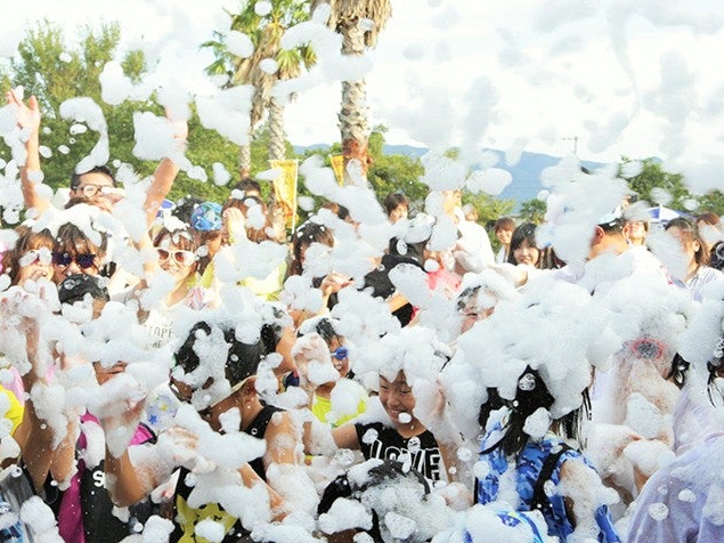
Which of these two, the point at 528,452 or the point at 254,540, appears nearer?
the point at 254,540

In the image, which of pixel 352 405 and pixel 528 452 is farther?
pixel 352 405

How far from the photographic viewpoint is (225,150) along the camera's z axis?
29919 millimetres

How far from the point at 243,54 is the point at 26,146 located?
15.2ft

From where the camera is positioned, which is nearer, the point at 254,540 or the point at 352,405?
the point at 254,540

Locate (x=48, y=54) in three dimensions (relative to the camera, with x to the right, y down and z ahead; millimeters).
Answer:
(-6694, -4641, 30150)

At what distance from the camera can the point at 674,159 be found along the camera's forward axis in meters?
3.44

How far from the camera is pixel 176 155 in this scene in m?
4.69

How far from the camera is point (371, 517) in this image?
11.8 ft

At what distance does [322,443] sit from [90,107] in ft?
4.10

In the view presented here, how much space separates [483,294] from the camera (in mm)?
4427

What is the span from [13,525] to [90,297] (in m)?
1.18

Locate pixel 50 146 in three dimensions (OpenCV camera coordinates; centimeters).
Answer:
(-635, -255, 2885)

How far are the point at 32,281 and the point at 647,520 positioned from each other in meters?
2.63

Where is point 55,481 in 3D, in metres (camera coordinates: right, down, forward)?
(-0.84, 0.57, 3.89)

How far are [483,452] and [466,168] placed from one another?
80 centimetres

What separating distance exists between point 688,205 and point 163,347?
111 inches

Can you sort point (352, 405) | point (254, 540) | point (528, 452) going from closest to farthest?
point (254, 540)
point (528, 452)
point (352, 405)

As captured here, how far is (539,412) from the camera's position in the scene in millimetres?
3818

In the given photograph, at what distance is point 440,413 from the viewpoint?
160 inches

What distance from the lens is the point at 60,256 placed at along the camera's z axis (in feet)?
17.0

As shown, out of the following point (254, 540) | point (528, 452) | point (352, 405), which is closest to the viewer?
point (254, 540)

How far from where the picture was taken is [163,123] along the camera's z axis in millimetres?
4431
